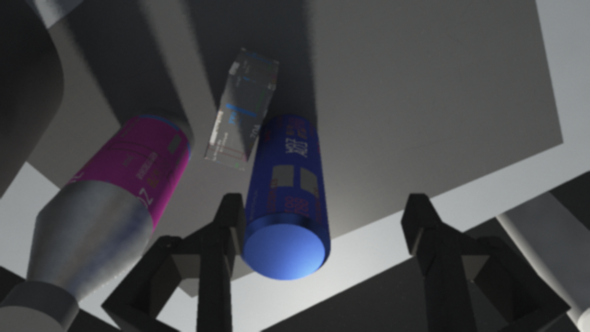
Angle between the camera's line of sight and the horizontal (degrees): 57
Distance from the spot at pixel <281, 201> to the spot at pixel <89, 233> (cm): 10
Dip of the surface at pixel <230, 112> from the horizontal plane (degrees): 0
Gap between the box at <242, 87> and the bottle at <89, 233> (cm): 3
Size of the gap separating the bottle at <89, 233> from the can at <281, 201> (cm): 6
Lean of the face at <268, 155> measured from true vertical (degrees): 0
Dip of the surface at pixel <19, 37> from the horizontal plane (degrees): 77
